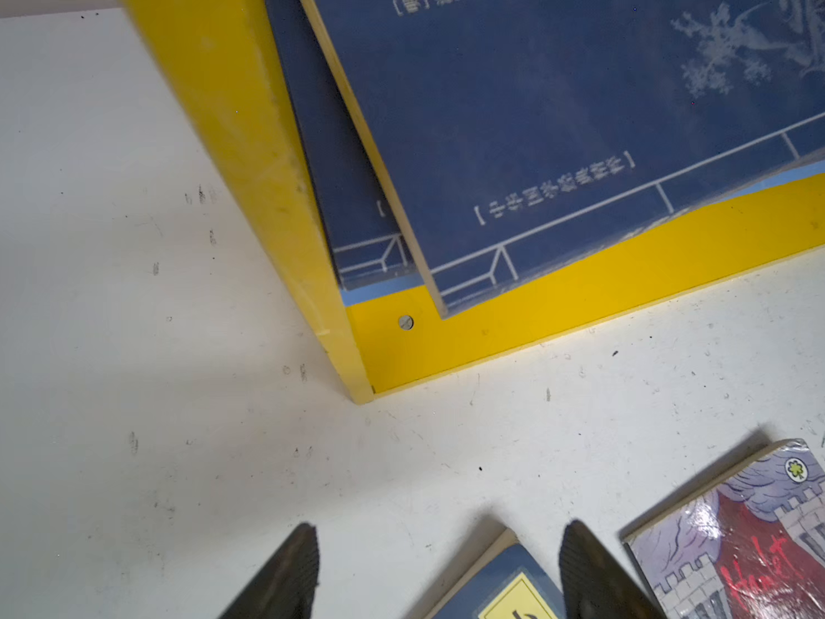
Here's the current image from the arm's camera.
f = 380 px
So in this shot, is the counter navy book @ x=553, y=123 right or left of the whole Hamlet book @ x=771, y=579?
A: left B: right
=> A
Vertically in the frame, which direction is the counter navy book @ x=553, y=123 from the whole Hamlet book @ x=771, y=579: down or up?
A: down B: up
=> B
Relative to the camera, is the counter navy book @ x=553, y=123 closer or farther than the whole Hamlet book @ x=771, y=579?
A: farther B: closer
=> B
